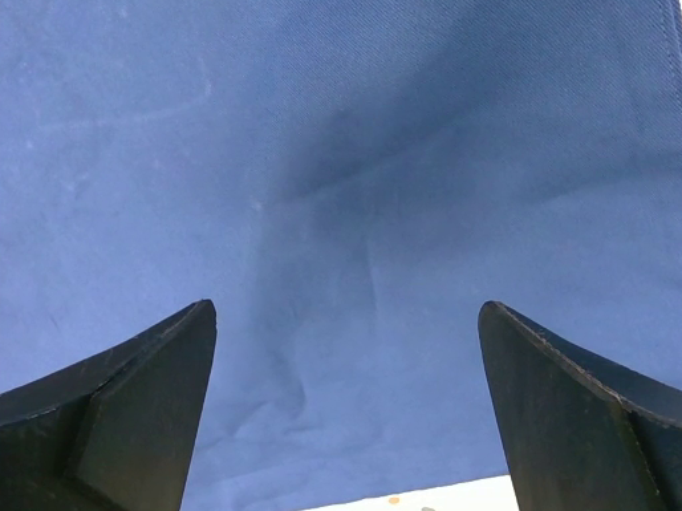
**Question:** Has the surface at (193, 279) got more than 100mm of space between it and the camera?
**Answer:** yes

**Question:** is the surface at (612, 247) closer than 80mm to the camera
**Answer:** no

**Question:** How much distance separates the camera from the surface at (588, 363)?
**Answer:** 95mm

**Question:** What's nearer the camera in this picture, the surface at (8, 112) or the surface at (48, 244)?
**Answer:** the surface at (8, 112)

